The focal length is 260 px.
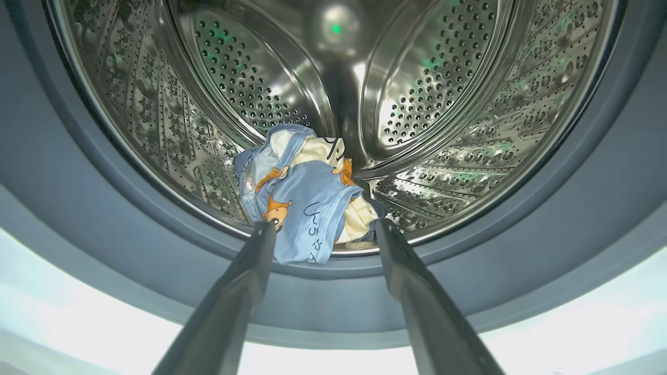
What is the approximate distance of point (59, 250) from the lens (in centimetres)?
11.4

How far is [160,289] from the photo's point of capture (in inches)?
5.93

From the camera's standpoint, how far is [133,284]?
5.50 inches

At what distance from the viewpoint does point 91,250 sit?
129mm
